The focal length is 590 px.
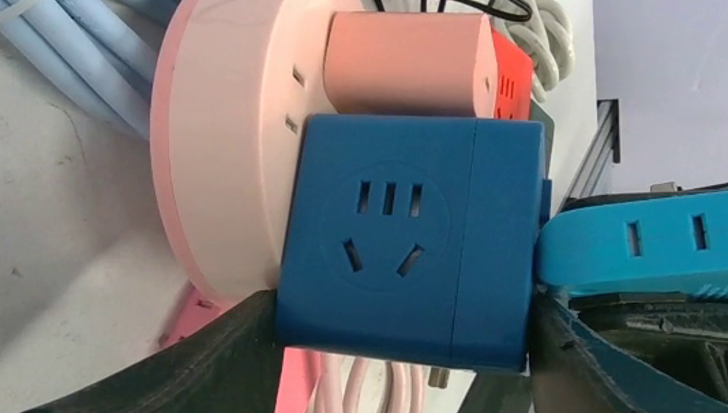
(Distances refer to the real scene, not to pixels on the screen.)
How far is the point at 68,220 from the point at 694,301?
0.533 feet

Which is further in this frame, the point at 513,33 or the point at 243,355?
the point at 513,33

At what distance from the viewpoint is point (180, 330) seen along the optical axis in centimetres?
19.4

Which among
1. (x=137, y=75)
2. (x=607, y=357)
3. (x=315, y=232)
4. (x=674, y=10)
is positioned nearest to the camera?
(x=607, y=357)

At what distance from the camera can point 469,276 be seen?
126 millimetres

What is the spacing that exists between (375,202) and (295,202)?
0.064ft

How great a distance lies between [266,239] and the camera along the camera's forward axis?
13.5cm

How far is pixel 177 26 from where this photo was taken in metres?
0.14

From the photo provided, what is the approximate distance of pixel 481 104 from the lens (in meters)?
0.16

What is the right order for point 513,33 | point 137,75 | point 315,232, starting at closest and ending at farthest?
1. point 315,232
2. point 137,75
3. point 513,33

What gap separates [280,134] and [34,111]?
0.07 m

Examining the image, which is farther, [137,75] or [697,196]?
[137,75]

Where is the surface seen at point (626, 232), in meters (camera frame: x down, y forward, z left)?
(0.005, 0.118, -0.055)

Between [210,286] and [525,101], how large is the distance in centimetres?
18.8

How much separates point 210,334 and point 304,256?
0.03m

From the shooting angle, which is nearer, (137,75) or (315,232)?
(315,232)

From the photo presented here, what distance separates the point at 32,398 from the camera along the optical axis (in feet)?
0.53

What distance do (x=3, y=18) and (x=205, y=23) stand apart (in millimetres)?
40

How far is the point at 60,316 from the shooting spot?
0.17 m

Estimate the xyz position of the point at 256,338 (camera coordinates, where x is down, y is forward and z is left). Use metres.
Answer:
(0.026, 0.118, 0.021)

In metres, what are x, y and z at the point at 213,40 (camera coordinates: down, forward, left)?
(-0.036, 0.135, 0.033)

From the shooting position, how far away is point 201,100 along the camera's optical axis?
0.433 ft

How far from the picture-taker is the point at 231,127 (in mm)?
130
